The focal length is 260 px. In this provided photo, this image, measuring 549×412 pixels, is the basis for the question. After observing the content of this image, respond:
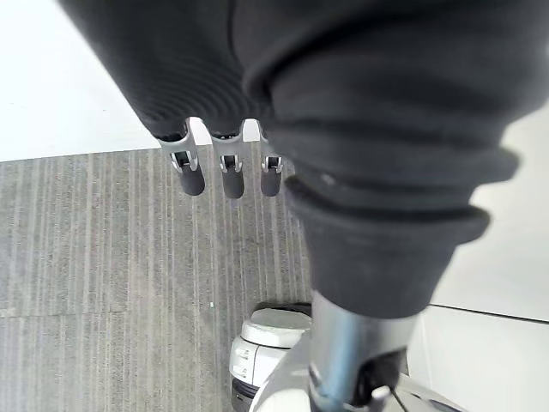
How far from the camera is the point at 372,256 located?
2.76 inches

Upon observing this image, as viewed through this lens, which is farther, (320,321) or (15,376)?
(15,376)

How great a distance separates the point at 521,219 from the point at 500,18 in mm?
270

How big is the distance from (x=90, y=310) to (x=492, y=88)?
73.7cm

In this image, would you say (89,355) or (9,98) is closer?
(9,98)

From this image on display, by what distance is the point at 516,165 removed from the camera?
0.090 meters

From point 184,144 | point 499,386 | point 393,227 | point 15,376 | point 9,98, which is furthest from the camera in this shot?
point 15,376

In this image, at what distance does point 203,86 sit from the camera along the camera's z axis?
75 mm

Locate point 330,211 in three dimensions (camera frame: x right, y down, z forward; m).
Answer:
(0.013, 0.000, 0.070)

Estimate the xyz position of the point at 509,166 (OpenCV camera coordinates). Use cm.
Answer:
(6.7, -1.4, 7.7)

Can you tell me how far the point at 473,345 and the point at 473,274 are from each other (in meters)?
0.091

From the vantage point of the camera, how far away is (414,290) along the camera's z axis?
7.6 centimetres

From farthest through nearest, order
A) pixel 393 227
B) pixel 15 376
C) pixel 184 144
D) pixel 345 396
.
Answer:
pixel 15 376, pixel 184 144, pixel 345 396, pixel 393 227

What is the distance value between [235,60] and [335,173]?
0.038 metres

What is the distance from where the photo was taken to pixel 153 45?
6.2 cm

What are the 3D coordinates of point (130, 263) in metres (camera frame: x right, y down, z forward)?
(-0.342, 0.112, 0.587)

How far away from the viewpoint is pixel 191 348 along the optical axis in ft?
1.835

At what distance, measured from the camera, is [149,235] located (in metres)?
0.595

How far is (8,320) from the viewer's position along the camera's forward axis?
569 mm

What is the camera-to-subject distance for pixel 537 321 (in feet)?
0.751

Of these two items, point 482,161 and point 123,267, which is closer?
point 482,161

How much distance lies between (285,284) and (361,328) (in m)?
0.508

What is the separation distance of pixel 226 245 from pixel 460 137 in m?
0.560
